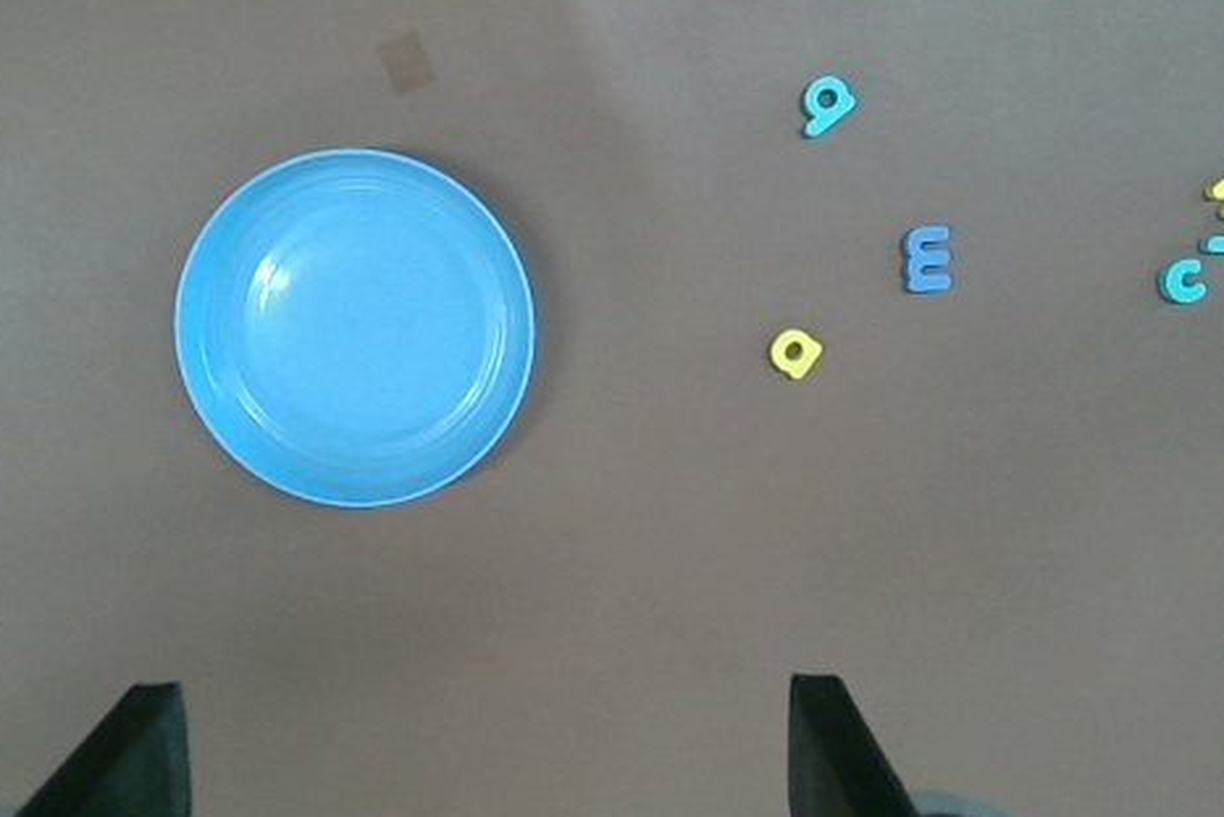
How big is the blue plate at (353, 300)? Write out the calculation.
Actual size ≈ 19.6 cm
Edge pixels: (177, 328), (534, 328)
Apparent size = 534 - 177 = 357 px
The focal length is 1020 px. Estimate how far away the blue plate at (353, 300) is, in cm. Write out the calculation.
Depth = focal length * actual size / apparent size = 1020 * 19.6 / 357 = 56.0 cm
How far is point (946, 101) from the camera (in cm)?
57.1
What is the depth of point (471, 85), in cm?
56.9
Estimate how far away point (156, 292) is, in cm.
58.1
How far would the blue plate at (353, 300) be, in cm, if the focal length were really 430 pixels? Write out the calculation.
Depth = focal length * actual size / apparent size = 430 * 19.6 / 357 = 23.6 cm
